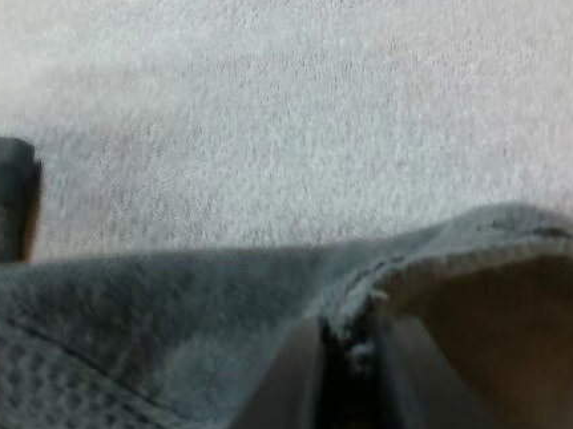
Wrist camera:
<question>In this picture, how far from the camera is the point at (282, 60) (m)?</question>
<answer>0.477</answer>
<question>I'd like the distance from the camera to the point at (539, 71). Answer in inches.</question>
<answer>15.5</answer>
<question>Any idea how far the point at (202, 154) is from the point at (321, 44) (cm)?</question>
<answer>9.8</answer>
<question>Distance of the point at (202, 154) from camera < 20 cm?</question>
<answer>Nope</answer>
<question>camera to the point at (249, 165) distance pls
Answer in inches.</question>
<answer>18.6</answer>
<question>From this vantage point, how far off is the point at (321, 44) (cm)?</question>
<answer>46.5</answer>
